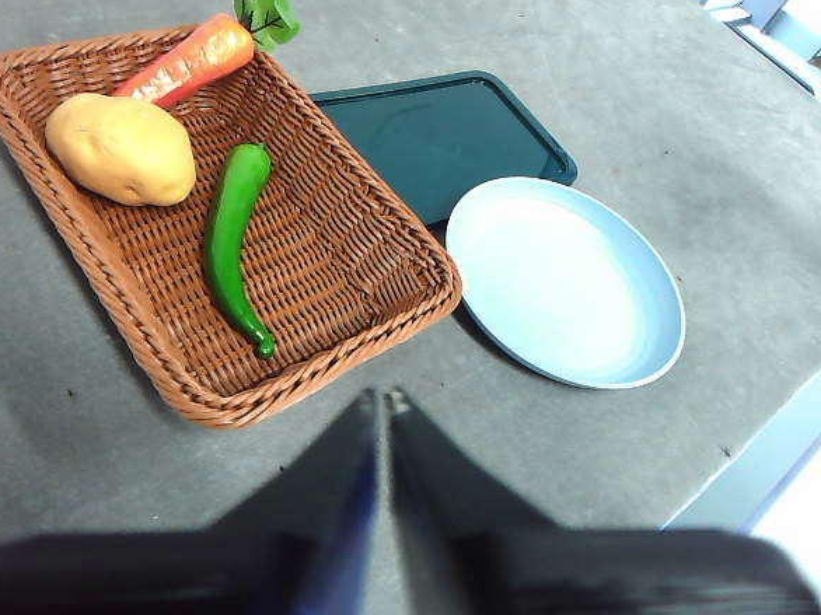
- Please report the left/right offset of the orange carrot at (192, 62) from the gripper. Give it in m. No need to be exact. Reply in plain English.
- The left/right displacement of the orange carrot at (192, 62) relative to the tool tip is 0.13m to the left.
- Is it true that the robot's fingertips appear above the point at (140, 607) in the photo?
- Yes.
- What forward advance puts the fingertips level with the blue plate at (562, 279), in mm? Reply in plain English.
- Moving straight along its axis, the tool tip reaches the level of the blue plate at (562, 279) after 371mm.
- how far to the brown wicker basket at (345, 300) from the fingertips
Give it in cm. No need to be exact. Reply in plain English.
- The separation between the fingertips and the brown wicker basket at (345, 300) measures 30cm.
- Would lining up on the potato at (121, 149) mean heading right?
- no
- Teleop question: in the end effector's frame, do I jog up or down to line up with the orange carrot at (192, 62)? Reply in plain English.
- For pointing at the orange carrot at (192, 62), the required vertical shift in the tool frame is up.
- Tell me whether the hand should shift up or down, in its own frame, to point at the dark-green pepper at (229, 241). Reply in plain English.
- To aim directly at the dark-green pepper at (229, 241), the end effector must shift, in its own frame, down.
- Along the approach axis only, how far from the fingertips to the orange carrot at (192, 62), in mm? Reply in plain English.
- The approach-axis offset between the TCP and the orange carrot at (192, 62) is 354mm.
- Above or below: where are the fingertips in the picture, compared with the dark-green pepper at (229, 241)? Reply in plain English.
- The fingertips appear below the dark-green pepper at (229, 241) in the picture.
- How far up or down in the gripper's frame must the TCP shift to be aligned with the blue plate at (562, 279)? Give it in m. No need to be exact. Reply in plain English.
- The up/down move of the end effector in its own frame that lines it up with the blue plate at (562, 279) is 0.11m down.
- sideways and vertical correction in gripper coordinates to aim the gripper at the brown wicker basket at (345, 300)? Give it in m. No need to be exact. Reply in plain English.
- The sideways and vertical offset from the gripper's axis to the brown wicker basket at (345, 300) is 0.03m to the left and 0.09m down.
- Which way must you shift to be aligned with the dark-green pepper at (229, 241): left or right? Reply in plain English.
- With the gripper as reference, the dark-green pepper at (229, 241) sits to the left.
